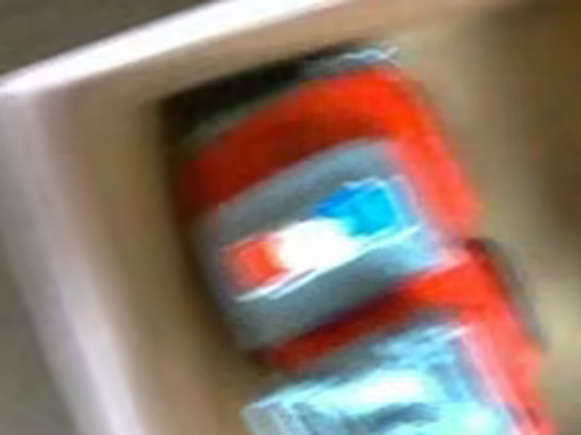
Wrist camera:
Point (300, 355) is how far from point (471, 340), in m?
0.032 m

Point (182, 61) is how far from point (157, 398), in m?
0.057 m

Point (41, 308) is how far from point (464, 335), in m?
0.139 m

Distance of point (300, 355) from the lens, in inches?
6.1 in

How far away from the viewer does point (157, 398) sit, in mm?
143 mm

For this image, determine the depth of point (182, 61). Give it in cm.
13.9 cm

